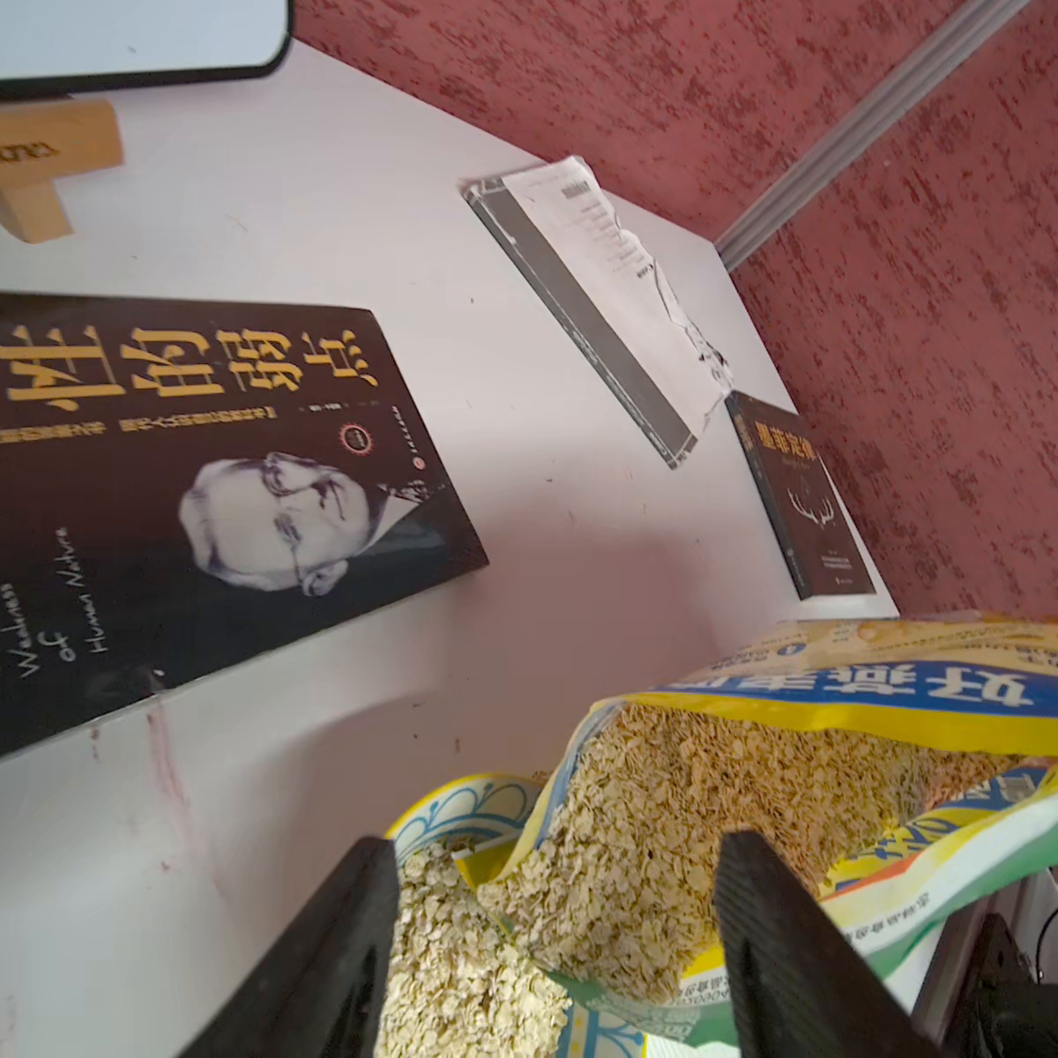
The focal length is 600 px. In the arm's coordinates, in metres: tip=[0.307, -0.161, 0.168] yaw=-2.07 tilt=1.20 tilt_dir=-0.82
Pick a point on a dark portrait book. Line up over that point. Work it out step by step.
Dark portrait book: pixel (115, 490)
Going straight down, the gripper lands at: (258, 916)
Error right in the picture: about -0.084 m
Error up in the picture: about 0.115 m
Picture right, in the arm's axes = (cos(yaw), sin(yaw)) = (cos(-2.07), sin(-2.07)) = (-0.479, -0.878)
Picture up, in the arm's axes = (-sin(yaw), cos(yaw)) = (0.878, -0.479)
Move = error right * picture right + error up * picture up = -0.084 * (-0.479, -0.878) + 0.115 * (0.878, -0.479) = (0.141, 0.019) m
New position = tip + move = (0.307, -0.161) + (0.141, 0.019) = (0.448, -0.142) m
Length of the move = sqrt(0.141^2 + 0.019^2) = 0.142 m
Lined up before the move (within 0.02 m)? 0.142 >= 0.02, so no
